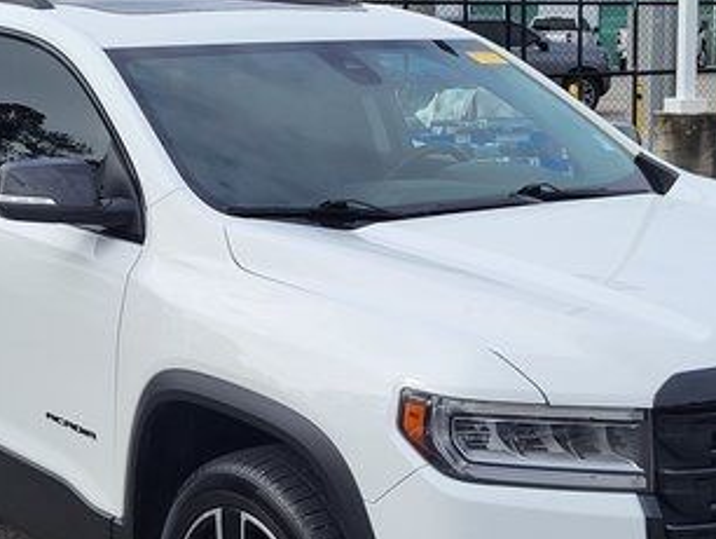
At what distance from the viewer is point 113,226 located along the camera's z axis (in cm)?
419

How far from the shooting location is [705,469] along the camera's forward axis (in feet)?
10.6

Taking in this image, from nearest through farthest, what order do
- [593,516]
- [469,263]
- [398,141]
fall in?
[593,516]
[469,263]
[398,141]

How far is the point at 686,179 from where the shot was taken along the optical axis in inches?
199

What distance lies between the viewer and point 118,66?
14.8ft

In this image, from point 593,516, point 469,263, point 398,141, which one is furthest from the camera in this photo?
point 398,141

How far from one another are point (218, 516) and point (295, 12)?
76.0 inches

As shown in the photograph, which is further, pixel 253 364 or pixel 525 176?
pixel 525 176

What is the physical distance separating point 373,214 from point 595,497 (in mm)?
1231

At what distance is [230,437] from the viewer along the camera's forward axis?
398 cm

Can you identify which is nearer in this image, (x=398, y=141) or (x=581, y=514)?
(x=581, y=514)

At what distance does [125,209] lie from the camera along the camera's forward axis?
13.7 feet

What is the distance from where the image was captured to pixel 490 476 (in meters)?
3.20

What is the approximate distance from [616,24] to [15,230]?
37.8 meters

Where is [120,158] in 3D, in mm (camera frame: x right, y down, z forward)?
(-613, -286, 4331)

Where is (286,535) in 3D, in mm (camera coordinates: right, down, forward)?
(-152, 566, 3537)

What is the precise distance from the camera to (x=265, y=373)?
11.9 feet

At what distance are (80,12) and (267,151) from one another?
2.97 feet

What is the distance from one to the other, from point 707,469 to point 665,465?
89 mm

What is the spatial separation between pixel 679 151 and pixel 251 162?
11.2 metres

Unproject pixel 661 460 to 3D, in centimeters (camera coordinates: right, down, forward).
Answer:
(59, 37, 321)

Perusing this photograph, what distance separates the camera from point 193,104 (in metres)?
4.48

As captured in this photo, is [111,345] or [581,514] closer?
[581,514]
